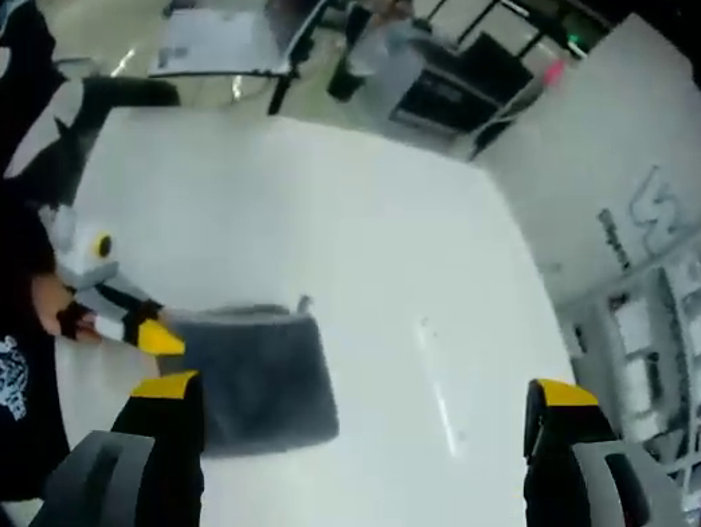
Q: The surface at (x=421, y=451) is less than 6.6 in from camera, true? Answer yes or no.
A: no
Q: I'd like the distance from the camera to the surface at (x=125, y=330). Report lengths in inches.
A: 8.1 in
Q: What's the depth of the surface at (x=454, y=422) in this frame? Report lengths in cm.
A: 42.5 cm
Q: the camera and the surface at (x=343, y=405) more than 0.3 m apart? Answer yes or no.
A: yes
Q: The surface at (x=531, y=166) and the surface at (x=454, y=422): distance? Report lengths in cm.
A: 260.4 cm
